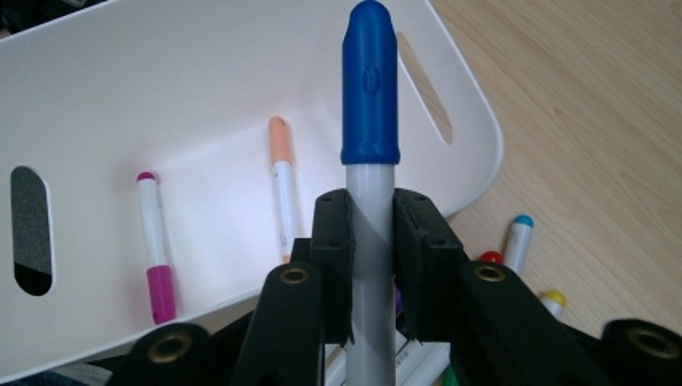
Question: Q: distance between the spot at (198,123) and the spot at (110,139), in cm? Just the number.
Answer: 6.7

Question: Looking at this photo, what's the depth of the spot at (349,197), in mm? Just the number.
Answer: 97

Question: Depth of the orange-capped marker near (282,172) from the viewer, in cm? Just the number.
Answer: 29.8

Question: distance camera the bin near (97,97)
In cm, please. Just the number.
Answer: 24.3

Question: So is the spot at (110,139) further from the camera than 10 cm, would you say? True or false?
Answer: True.

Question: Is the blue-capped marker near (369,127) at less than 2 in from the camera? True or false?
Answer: False.

